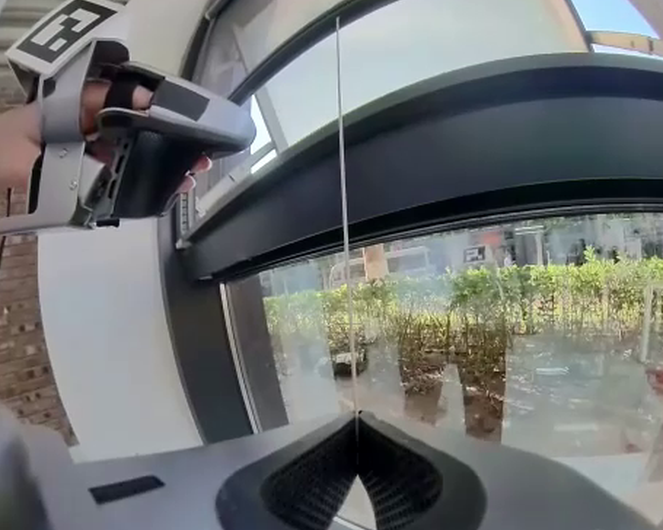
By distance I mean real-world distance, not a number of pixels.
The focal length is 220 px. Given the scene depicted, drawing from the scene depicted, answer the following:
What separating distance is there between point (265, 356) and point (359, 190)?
439 millimetres

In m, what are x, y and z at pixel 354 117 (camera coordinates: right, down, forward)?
(0.015, -0.118, 0.163)

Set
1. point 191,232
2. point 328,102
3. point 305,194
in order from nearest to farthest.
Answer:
point 305,194
point 191,232
point 328,102

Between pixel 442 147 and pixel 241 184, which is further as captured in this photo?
pixel 241 184

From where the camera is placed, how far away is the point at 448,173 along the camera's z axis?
13.6cm

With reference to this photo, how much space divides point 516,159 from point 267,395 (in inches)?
23.26

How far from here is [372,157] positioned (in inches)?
6.64

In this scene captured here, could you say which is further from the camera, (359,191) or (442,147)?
(359,191)

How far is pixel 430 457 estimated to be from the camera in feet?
0.17

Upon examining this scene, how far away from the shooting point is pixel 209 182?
46.8 centimetres

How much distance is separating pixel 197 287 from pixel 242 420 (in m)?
0.32

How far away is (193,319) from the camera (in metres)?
0.42

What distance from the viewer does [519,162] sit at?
10.7 cm

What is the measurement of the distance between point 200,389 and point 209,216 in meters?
0.35

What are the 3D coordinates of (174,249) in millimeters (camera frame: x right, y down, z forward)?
(-319, -40, 412)

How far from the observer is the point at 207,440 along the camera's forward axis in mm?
369

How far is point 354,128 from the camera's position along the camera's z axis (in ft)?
0.55

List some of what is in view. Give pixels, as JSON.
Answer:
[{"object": "pull cord", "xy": [344, 211]}]
